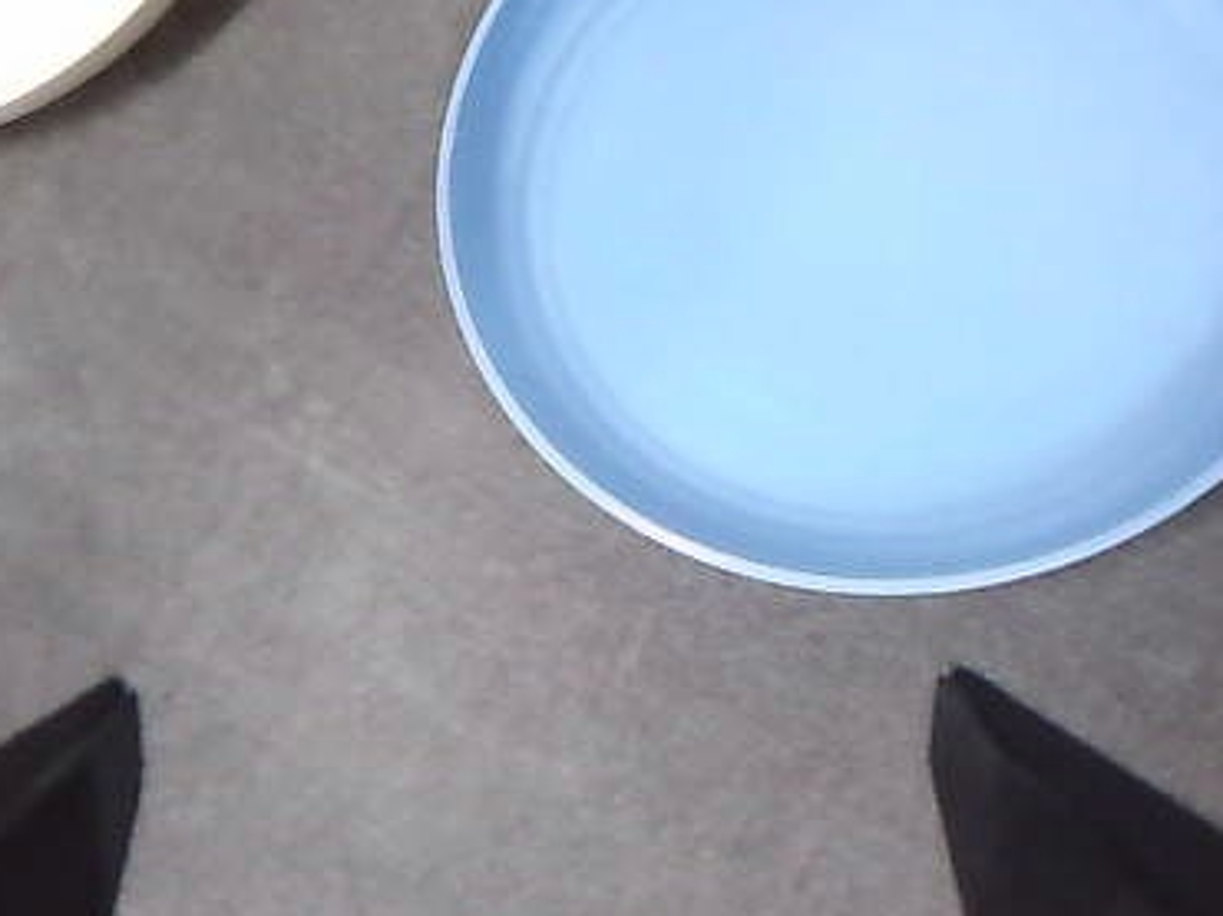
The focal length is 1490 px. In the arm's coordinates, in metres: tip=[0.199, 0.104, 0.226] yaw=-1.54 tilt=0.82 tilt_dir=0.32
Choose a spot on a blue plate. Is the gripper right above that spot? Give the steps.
Blue plate: at (910, 186)
Spot straight below the gripper: (824, 896)
Error right in the picture ≈ 0.032 m
Error up in the picture ≈ 0.154 m
Picture right, in the arm's axes = (cos(yaw), sin(yaw)) = (cos(-1.54), sin(-1.54)) = (0.031, -1.000)
Picture up, in the arm's axes = (-sin(yaw), cos(yaw)) = (1.000, 0.031)
Move = error right × picture right + error up × picture up = 0.032 × (0.031, -1.000) + 0.154 × (1.000, 0.031) = (0.155, -0.027) m
Target = tip + move = (0.199, 0.104) + (0.155, -0.027) = (0.354, 0.077) m
Length of the move = √(0.155² + (-0.027)²) = 0.157 m
Lined up (within 0.02 m)? 0.157 ≥ 0.02, so no
